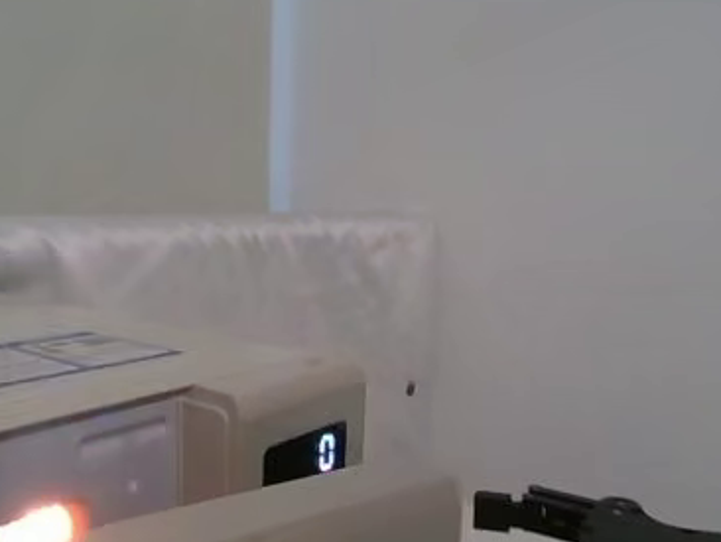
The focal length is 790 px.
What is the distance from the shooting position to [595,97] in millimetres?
894

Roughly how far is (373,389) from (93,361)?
2.130 ft

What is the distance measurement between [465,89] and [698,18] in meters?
0.249

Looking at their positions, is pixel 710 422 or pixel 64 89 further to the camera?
pixel 710 422

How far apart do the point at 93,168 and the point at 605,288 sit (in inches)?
22.29

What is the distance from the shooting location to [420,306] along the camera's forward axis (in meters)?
0.981

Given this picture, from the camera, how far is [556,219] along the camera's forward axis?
3.024 feet

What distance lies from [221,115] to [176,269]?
32.5 cm

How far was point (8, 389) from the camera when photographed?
244 millimetres

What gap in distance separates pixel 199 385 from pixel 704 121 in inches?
28.87

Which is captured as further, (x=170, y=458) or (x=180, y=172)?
(x=180, y=172)

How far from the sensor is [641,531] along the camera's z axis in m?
0.331

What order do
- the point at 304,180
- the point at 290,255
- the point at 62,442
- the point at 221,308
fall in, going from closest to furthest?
1. the point at 62,442
2. the point at 221,308
3. the point at 290,255
4. the point at 304,180

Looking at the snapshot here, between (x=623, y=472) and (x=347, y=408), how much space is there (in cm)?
68.8

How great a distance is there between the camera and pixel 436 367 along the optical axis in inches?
39.27

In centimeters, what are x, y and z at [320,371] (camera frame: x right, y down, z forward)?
(-1.6, 4.0, 30.6)

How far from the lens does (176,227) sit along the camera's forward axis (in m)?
0.651

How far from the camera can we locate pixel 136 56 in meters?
0.789

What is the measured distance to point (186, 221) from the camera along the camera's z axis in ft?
2.210

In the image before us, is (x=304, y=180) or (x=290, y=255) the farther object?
(x=304, y=180)

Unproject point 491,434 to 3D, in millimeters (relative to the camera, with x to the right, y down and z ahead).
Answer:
(162, 204, 971)

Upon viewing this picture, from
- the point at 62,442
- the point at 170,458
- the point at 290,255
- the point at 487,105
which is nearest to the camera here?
the point at 62,442

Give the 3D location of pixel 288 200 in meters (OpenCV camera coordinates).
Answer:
(-0.097, -0.093, 1.054)
